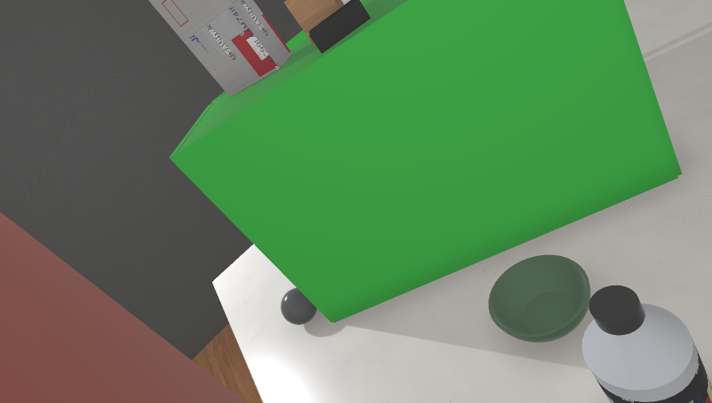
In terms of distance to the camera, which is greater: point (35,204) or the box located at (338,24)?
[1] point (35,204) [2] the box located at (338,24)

1

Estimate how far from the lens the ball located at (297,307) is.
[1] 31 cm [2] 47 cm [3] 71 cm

3

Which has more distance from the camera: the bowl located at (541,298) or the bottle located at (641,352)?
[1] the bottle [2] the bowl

2

